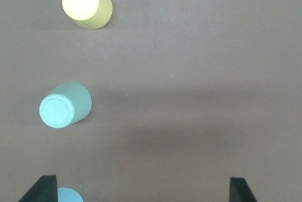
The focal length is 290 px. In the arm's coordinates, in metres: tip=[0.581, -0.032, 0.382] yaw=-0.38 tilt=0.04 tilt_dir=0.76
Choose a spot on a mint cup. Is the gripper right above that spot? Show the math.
Mint cup: at (65, 105)
Going straight down, the gripper lands at: (155, 92)
Offset right in the picture ≈ -0.141 m
Offset up in the picture ≈ -0.007 m
Picture right, in the arm's axes = (cos(yaw), sin(yaw)) = (cos(-0.38), sin(-0.38)) = (0.929, -0.371)
Picture up, in the arm's axes = (-sin(yaw), cos(yaw)) = (0.371, 0.929)
Move = offset right × picture right + offset up × picture up = -0.141 × (0.929, -0.371) + (-0.007) × (0.371, 0.929) = (-0.134, 0.046) m
Target = tip + move = (0.581, -0.032) + (-0.134, 0.046) = (0.447, 0.014) m
Length of the move = √((-0.134)² + 0.046²) = 0.142 m
Lined up (within 0.02 m)? 0.142 ≥ 0.02, so no
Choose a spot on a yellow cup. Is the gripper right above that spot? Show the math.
Yellow cup: at (87, 5)
Going straight down, the gripper lands at: (155, 92)
Offset right in the picture ≈ -0.099 m
Offset up in the picture ≈ 0.147 m
Picture right, in the arm's axes = (cos(yaw), sin(yaw)) = (cos(-0.38), sin(-0.38)) = (0.929, -0.371)
Picture up, in the arm's axes = (-sin(yaw), cos(yaw)) = (0.371, 0.929)
Move = offset right × picture right + offset up × picture up = -0.099 × (0.929, -0.371) + 0.147 × (0.371, 0.929) = (-0.037, 0.173) m
Target = tip + move = (0.581, -0.032) + (-0.037, 0.173) = (0.544, 0.141) m
Length of the move = √((-0.037)² + 0.173²) = 0.177 m
Lined up (within 0.02 m)? 0.177 ≥ 0.02, so no
